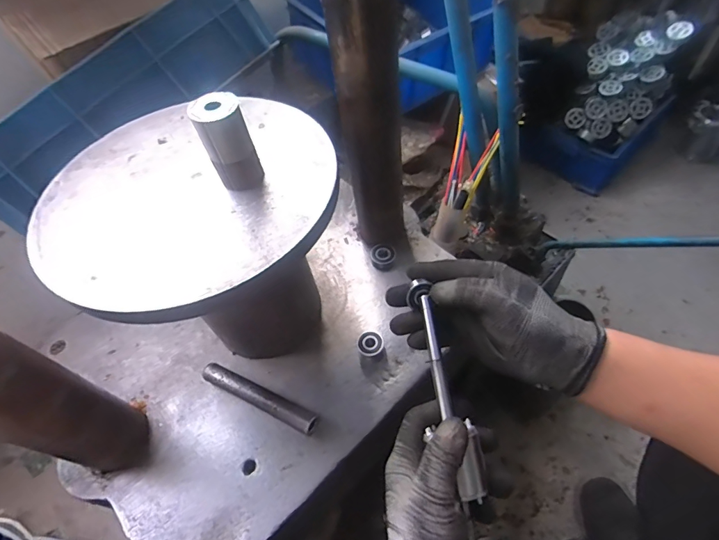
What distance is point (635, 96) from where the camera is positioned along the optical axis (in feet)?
3.193

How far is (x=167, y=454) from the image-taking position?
0.442 metres

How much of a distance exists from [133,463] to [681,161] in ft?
4.794

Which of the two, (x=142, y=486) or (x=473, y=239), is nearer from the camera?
(x=142, y=486)

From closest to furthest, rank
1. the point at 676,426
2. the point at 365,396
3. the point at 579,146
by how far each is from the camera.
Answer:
1. the point at 676,426
2. the point at 365,396
3. the point at 579,146

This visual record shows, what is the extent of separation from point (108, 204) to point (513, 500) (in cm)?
78.3

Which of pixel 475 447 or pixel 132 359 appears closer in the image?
pixel 475 447

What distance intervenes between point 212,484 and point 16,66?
70.4cm

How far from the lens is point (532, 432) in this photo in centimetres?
78.6

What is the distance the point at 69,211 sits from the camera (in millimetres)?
370

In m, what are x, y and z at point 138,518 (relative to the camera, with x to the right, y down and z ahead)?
(-0.207, 0.233, 0.406)

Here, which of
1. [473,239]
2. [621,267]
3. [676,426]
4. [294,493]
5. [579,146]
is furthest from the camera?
[579,146]

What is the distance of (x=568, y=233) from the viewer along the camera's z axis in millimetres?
1077

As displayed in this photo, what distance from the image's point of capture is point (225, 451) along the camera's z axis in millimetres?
437

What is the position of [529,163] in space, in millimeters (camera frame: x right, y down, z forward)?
(485, -302, 1124)

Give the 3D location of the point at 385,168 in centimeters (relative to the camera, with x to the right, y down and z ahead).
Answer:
(3.2, -12.0, 47.6)

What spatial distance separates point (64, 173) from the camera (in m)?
0.398

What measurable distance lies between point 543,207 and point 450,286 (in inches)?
34.81

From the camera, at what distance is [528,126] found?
3.542ft

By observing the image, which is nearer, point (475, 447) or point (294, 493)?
point (475, 447)

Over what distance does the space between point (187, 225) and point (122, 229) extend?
0.054 metres

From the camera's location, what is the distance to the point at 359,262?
0.556 metres

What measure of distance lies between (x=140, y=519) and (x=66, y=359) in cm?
22.2
